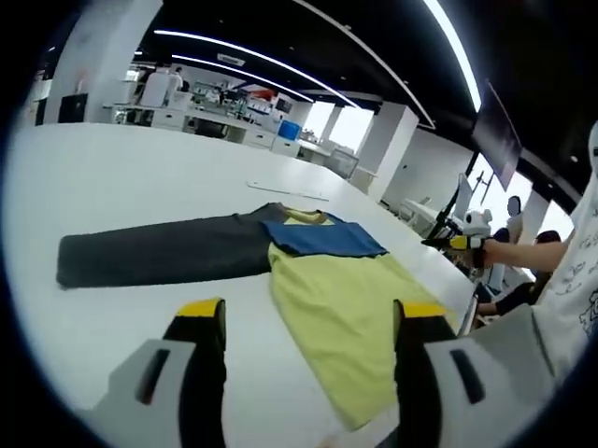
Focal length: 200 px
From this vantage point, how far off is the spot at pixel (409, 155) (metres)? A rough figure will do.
4.8 metres.
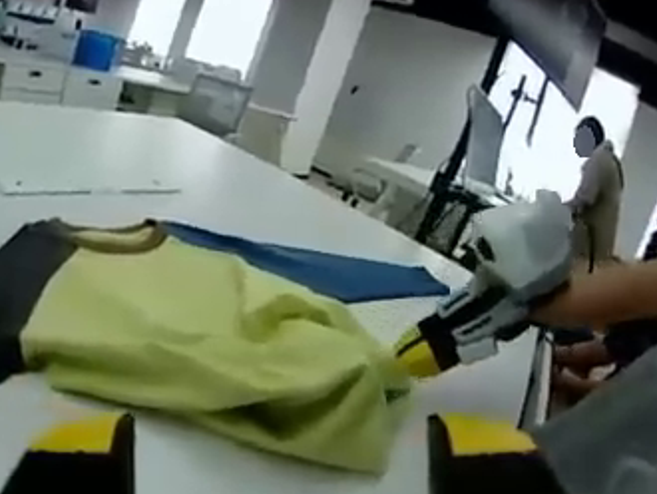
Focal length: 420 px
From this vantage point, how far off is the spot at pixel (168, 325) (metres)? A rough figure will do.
0.3 metres.
